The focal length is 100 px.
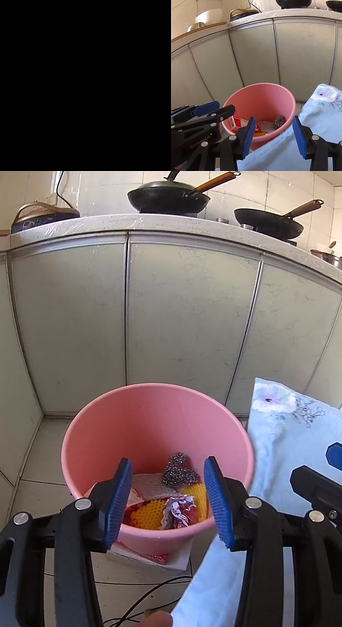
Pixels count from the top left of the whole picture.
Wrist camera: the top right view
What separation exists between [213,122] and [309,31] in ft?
2.073

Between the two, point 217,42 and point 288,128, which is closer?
point 288,128

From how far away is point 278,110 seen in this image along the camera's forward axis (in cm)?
37.9

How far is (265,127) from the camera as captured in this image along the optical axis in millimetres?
396

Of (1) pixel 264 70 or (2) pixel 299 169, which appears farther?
(1) pixel 264 70

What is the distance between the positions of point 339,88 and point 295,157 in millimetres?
693

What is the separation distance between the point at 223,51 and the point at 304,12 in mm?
629

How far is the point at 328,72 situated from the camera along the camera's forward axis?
1.782 ft

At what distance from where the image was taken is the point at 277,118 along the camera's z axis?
0.395m

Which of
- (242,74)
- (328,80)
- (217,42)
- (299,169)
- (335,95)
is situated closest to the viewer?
(299,169)

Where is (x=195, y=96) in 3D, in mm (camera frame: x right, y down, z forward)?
(-398, 62, 548)

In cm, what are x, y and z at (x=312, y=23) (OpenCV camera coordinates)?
(30.4, -37.9, 43.1)

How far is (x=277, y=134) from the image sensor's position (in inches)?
7.77

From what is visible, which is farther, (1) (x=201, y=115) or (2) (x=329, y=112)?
(2) (x=329, y=112)

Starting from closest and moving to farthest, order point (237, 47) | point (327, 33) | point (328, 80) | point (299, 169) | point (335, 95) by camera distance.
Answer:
point (299, 169)
point (335, 95)
point (327, 33)
point (328, 80)
point (237, 47)

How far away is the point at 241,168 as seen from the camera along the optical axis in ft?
0.494

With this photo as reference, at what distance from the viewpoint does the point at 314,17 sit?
0.401 m

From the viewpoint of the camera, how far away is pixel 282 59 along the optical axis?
26.25 inches

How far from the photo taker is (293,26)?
1.647 ft

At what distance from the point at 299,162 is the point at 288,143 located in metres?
0.050

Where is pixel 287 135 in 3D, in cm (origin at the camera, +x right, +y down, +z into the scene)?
(6.5, 10.9, 18.8)

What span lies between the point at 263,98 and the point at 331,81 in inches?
21.39

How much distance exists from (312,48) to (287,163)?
61.6cm
